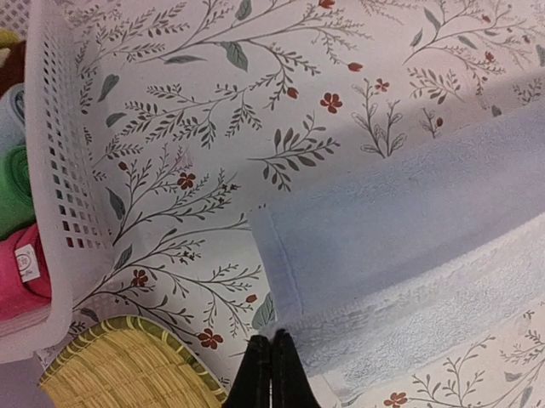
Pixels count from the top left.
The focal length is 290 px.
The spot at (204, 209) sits 21.6cm from the camera.
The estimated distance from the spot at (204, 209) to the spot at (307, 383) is 16.8cm.
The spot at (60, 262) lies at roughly 11.7cm from the camera.
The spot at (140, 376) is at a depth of 20.2cm.
